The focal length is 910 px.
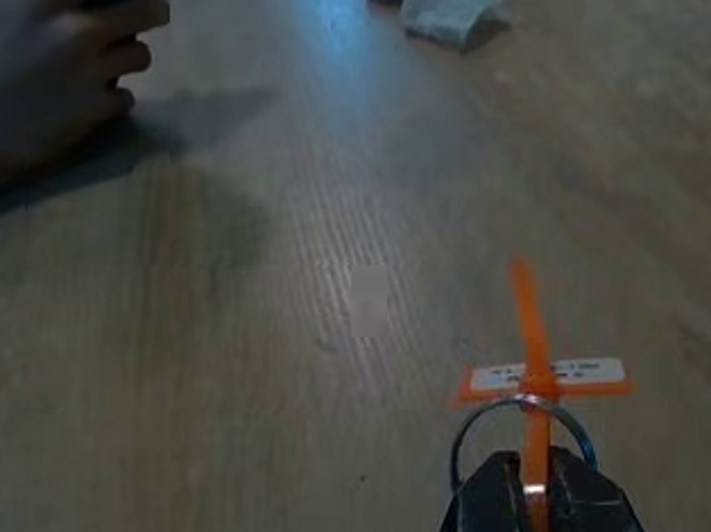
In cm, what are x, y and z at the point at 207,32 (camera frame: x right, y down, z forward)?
(-9.6, -15.4, 64.4)

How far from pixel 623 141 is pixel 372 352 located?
18.0cm

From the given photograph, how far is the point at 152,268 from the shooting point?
15.97 inches

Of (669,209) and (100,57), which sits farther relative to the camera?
(100,57)

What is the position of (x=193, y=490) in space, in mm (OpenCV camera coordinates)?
(-50, 70, 287)

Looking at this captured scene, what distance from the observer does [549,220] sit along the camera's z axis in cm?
38.2

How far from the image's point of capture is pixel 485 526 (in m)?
0.086

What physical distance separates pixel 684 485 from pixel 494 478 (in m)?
0.181

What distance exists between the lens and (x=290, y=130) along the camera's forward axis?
0.499 meters

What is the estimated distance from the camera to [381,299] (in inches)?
14.03

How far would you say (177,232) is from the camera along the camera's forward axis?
1.401 ft

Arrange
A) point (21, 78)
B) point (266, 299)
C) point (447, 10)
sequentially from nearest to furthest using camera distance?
point (266, 299) < point (21, 78) < point (447, 10)

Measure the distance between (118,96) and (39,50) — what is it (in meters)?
0.055

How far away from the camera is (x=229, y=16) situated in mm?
665

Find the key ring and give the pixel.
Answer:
(524, 435)

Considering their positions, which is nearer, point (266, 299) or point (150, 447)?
point (150, 447)

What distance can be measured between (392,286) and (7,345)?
0.502ft

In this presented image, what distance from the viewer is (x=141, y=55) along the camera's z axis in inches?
20.37
